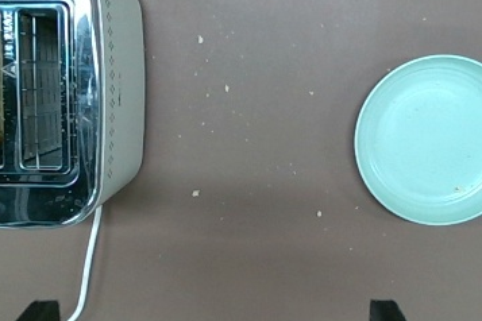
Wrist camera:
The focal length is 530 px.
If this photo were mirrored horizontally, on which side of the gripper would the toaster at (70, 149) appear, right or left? Right
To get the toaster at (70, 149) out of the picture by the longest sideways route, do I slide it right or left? Right
